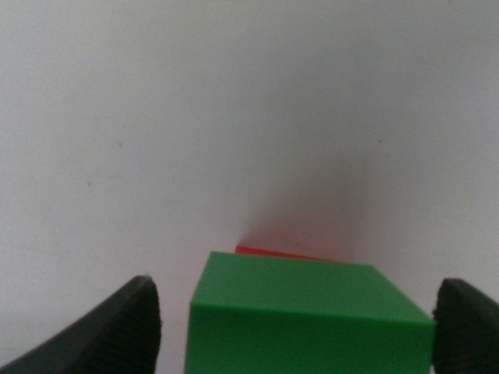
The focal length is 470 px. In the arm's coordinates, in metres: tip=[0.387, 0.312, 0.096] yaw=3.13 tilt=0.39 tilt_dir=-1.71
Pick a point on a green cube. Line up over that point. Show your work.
Green cube: pixel (308, 318)
Spot straight below the gripper: (292, 316)
Gap right in the picture ~ 0.001 m
Gap up in the picture ~ 0.006 m
Picture right, in the arm's axes = (cos(yaw), sin(yaw)) = (cos(3.13), sin(3.13)) = (-1.000, 0.012)
Picture up, in the arm's axes = (-sin(yaw), cos(yaw)) = (-0.012, -1.000)
Move = gap right * picture right + gap up * picture up = 0.001 * (-1.000, 0.012) + 0.006 * (-0.012, -1.000) = (-0.001, -0.006) m
New position = tip + move = (0.387, 0.312) + (-0.001, -0.006) = (0.386, 0.306) m
Length of the move = sqrt((-0.001)**2 + (-0.006)**2) = 0.006 m
Lined up before the move (within 0.02 m)? 0.006 < 0.02, so yes
